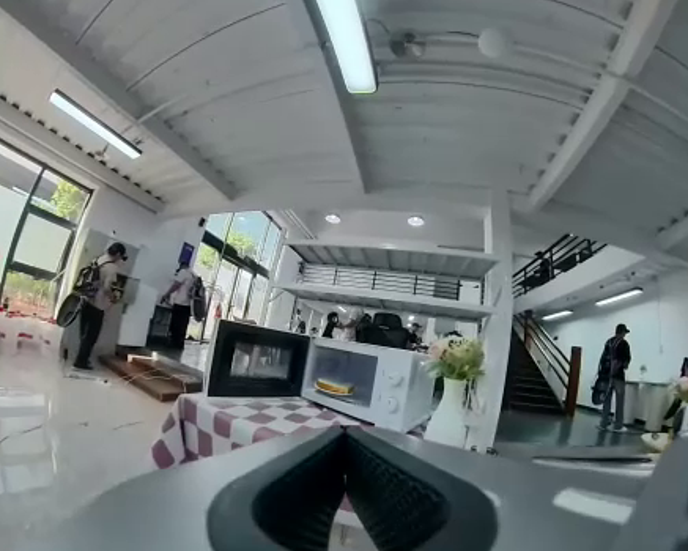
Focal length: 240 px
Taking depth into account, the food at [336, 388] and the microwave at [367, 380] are 0.23 metres apart.
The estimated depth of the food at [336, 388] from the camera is 0.78 metres.
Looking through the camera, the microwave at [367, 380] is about 0.96 metres away.
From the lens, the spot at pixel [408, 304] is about 1.94 metres away.
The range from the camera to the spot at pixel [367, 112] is 1.88 metres.
